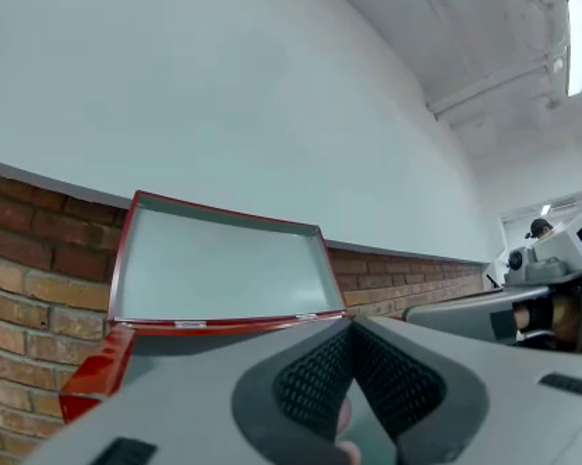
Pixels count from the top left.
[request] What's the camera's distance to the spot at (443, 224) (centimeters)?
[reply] about 108.6 cm
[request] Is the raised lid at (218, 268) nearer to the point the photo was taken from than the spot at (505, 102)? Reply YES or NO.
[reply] YES
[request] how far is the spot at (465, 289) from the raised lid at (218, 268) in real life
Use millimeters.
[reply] about 2182 mm
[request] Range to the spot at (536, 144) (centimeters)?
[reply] about 158.6 cm
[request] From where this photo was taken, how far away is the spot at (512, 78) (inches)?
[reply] about 33.4 in
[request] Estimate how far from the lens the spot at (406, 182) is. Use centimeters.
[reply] about 87.6 cm
